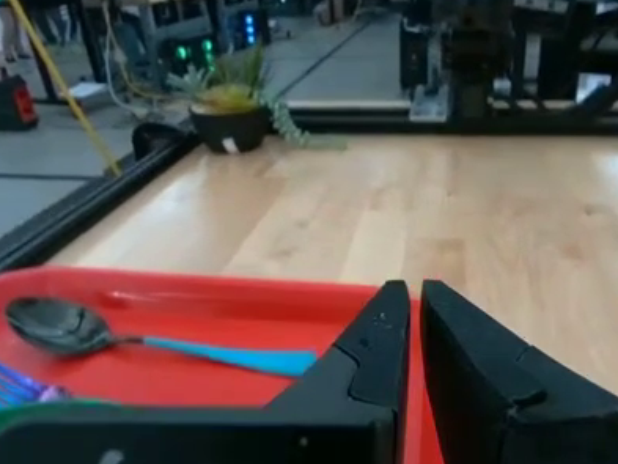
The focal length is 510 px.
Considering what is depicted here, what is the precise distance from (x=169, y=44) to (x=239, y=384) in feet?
15.926

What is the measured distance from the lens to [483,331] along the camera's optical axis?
78mm

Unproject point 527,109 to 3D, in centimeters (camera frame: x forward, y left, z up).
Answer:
(65.9, -29.7, 16.6)

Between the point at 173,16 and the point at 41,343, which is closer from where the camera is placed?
the point at 41,343

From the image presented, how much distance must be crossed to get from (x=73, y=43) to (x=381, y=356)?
5.279 m

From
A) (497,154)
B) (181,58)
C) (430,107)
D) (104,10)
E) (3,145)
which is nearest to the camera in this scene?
(497,154)

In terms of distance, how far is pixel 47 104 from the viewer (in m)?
4.487

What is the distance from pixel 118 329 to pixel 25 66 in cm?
497.6

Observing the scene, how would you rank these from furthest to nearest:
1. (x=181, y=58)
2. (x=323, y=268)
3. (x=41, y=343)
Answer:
(x=181, y=58)
(x=323, y=268)
(x=41, y=343)

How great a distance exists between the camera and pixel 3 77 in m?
3.862

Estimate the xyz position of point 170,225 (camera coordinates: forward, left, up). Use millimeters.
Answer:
(500, 129, 6)

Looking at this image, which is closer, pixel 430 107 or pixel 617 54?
pixel 430 107

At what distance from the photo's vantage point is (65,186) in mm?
2902

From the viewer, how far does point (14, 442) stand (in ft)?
0.124

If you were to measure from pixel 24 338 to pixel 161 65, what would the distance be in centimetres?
470.4

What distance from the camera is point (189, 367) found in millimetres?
323

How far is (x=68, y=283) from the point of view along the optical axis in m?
0.389

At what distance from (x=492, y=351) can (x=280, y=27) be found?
6.249 m

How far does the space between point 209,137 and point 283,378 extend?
0.418 meters

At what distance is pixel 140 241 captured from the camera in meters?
0.479

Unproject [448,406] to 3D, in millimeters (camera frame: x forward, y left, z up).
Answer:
(80, -23, -28)

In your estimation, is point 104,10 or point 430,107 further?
point 104,10

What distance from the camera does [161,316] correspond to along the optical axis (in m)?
0.369
